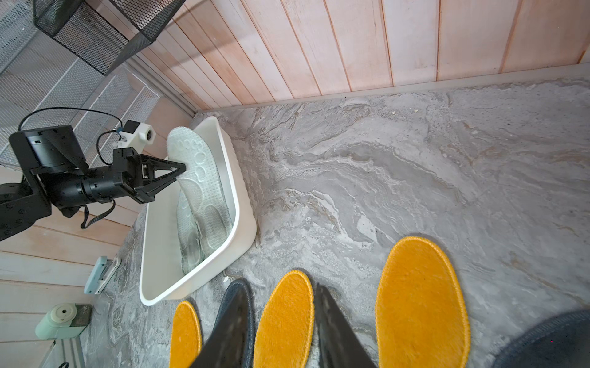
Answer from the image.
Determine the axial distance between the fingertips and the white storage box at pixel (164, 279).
21.9 cm.

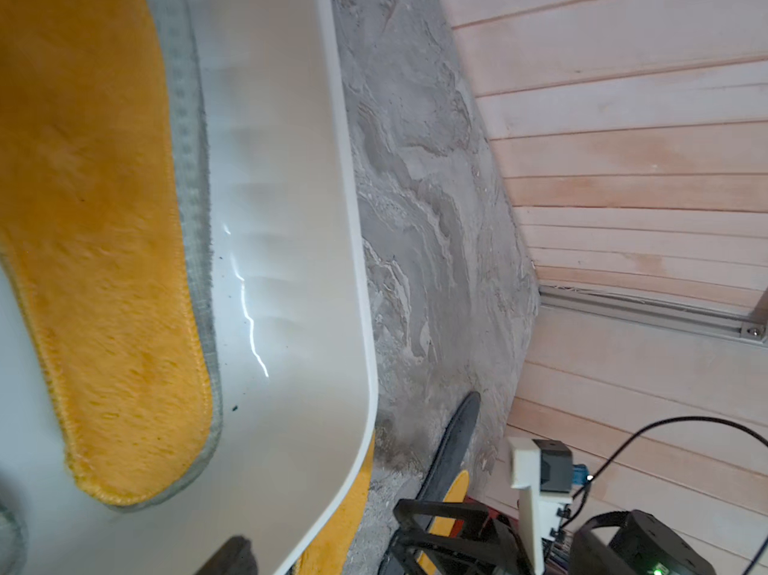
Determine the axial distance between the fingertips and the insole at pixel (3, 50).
6.6 cm.

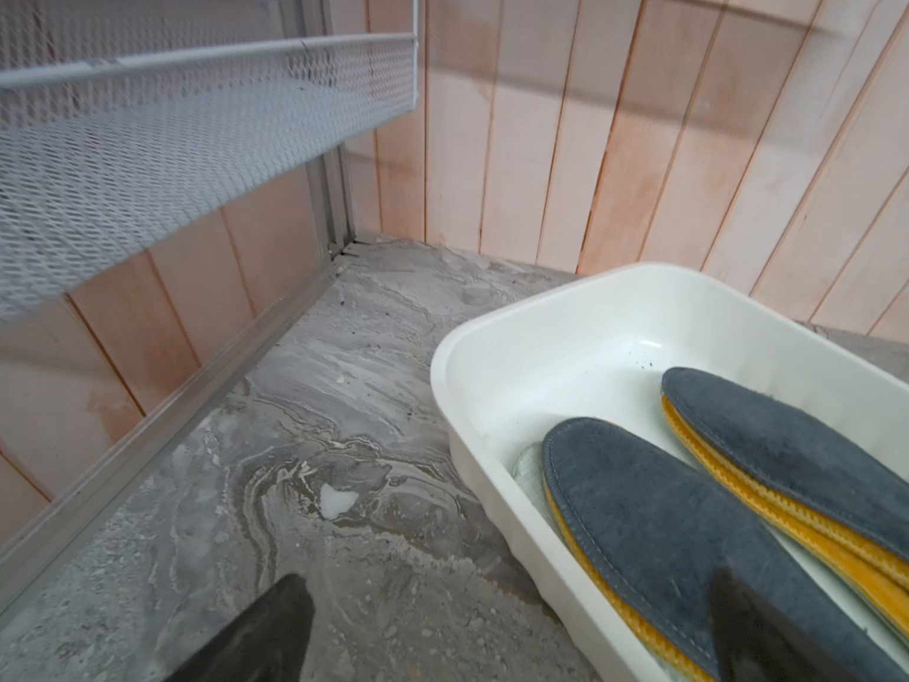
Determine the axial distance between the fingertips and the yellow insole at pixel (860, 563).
7.3 cm.

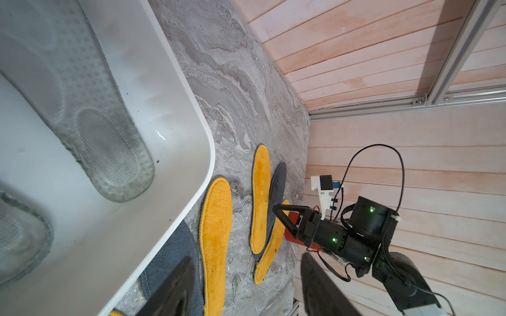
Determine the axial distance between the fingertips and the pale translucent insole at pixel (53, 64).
10.6 cm.

